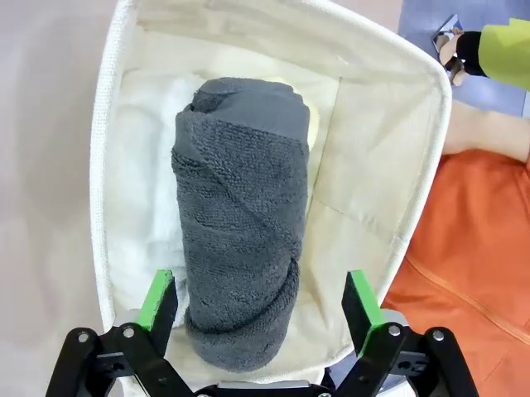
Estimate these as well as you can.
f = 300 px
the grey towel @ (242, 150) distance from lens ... 140 millimetres
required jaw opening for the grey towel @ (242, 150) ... 70 millimetres
